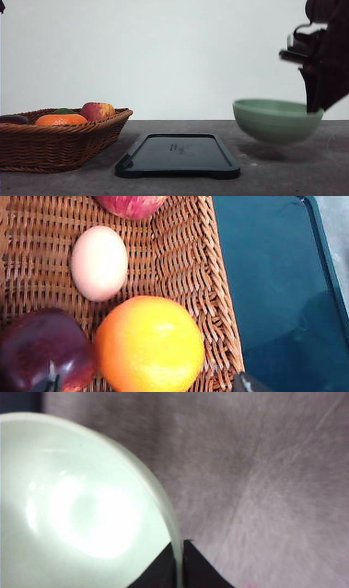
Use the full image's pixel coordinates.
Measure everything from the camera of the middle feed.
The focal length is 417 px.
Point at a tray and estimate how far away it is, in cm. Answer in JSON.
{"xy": [286, 296], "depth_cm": 43.3}
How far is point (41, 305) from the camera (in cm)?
31.9
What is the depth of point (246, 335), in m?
0.394
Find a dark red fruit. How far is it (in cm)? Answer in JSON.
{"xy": [36, 353], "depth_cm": 24.2}
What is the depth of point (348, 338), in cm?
44.0
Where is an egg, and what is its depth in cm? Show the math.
Location: (99, 262)
Edges: (99, 225), (99, 301)
Size in the image = 301 - 225 = 76 px
Actual size ≈ 5.8 cm
Distance from the camera = focal length × actual size / size in the image = 417 × 5.8 / 76 = 31.8 cm
